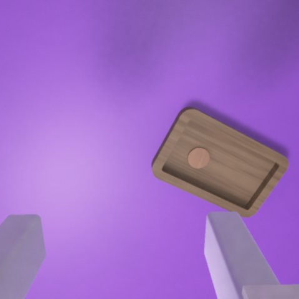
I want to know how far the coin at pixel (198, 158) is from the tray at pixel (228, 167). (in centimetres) roughly 3 centimetres
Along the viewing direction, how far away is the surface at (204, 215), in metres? roughly 0.25 metres
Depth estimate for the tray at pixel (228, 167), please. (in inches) roughly 9 inches
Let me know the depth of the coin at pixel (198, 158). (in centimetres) roughly 23 centimetres
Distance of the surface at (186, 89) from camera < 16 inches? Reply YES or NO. YES
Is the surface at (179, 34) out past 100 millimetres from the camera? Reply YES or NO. YES
